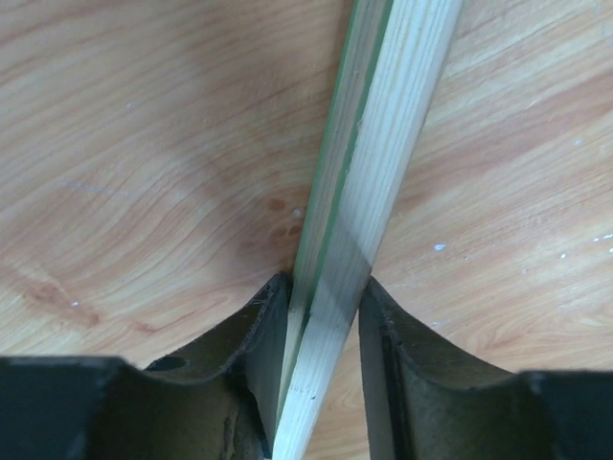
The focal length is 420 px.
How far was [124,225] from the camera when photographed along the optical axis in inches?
5.39

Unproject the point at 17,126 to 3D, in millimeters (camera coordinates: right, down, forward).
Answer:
(-80, -28, 117)

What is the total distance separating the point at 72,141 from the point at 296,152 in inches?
2.50

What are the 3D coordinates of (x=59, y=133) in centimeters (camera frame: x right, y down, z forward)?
(-6.9, -2.7, 11.9)

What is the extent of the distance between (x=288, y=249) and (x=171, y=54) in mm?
69

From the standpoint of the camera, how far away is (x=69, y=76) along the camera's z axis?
0.359 feet

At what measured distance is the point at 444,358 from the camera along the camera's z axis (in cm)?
7.6

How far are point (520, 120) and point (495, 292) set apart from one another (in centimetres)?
7.0

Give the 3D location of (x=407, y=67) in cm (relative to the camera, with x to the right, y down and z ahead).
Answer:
(2.2, -3.5, 8.8)

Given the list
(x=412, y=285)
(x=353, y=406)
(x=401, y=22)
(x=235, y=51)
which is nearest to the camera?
(x=401, y=22)

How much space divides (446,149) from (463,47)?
28 millimetres

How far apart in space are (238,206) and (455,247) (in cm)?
7.5

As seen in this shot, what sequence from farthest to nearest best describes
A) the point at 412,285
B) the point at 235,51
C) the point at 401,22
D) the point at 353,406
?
the point at 353,406 → the point at 412,285 → the point at 235,51 → the point at 401,22

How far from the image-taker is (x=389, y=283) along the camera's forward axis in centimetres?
15.2

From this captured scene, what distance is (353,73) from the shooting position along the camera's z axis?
0.318 ft

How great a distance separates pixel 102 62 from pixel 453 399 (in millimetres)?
111

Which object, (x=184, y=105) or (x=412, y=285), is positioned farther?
(x=412, y=285)

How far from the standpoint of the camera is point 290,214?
0.441 ft

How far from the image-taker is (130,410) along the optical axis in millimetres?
33

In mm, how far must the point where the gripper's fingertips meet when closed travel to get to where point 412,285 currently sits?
34

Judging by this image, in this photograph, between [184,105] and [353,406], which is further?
[353,406]

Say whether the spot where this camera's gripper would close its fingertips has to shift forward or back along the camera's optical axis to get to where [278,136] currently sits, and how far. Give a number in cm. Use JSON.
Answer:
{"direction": "back", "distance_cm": 3.0}

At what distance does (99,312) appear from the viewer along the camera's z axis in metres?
0.161

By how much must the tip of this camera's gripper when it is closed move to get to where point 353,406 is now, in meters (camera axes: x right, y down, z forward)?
(0.017, 0.067, 0.051)

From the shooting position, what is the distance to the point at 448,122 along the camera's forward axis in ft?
0.381

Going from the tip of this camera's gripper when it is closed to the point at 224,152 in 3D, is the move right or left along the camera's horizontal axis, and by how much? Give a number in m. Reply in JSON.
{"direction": "left", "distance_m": 0.030}
